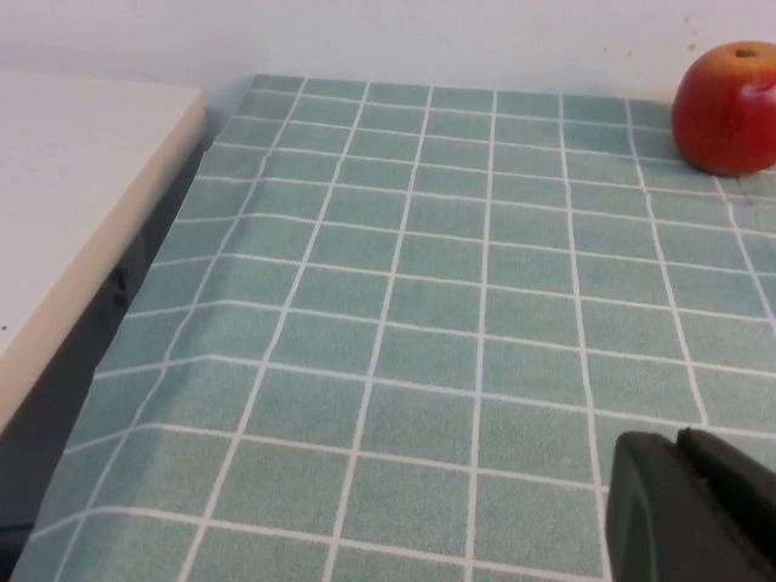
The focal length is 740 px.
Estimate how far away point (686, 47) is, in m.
0.582
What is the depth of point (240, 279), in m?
0.406
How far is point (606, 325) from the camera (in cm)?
38.9
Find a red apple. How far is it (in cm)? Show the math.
Pixel: (730, 109)
Opposite edges: (723, 45), (723, 175)
Apparent size = 175 - 45 = 130 px
Actual size ≈ 8.6 cm
Distance from the camera = focal length * actual size / apparent size = 740 * 8.6 / 130 = 49.0 cm
